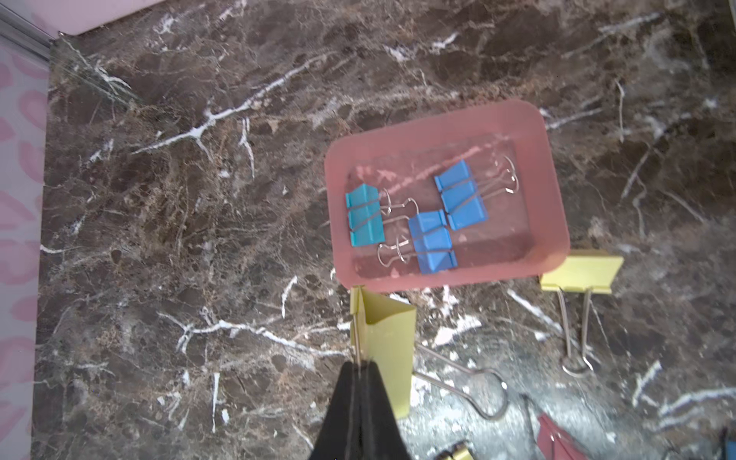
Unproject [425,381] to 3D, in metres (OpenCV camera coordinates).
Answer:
(0.060, 0.130, 0.235)

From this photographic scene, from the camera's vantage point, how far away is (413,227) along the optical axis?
23.6cm

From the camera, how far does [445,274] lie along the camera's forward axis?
24.1cm

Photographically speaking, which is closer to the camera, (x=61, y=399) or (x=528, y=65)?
(x=528, y=65)

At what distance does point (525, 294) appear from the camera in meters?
0.227

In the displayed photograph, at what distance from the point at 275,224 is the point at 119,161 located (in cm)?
24.4

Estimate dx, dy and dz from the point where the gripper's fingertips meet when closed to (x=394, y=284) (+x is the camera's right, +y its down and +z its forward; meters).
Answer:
(0.033, 0.000, 0.153)

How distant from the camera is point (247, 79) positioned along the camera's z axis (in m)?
0.313

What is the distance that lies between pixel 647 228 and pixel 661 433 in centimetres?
14.9

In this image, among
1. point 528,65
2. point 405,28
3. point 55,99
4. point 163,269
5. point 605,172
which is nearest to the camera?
point 605,172

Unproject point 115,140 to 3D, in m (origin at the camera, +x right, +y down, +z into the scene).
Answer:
(-0.329, -0.113, 0.346)

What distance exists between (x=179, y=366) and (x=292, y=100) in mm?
309

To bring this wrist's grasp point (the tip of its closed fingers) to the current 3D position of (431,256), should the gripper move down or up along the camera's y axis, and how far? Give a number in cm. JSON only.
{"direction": "up", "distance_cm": 2.8}

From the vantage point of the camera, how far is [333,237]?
22.2cm

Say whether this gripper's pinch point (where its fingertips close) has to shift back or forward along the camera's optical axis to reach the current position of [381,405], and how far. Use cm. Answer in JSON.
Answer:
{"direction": "back", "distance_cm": 2.3}

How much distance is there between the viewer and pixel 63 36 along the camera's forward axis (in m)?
0.390

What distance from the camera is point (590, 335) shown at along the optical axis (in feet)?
0.703

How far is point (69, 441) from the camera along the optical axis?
1.010 ft

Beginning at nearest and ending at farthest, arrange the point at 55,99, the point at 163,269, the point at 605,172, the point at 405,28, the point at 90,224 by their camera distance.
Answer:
the point at 605,172 → the point at 405,28 → the point at 163,269 → the point at 90,224 → the point at 55,99

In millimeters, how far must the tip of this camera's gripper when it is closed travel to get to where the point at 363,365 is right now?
8

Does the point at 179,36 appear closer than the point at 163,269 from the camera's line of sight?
No

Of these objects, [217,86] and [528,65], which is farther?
[217,86]

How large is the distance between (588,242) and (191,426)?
1.403 ft

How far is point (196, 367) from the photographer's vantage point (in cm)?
28.4

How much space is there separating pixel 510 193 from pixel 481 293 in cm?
9.1

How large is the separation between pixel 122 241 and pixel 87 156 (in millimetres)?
135

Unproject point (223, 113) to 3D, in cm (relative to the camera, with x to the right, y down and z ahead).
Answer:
(-16.6, -13.2, 31.4)
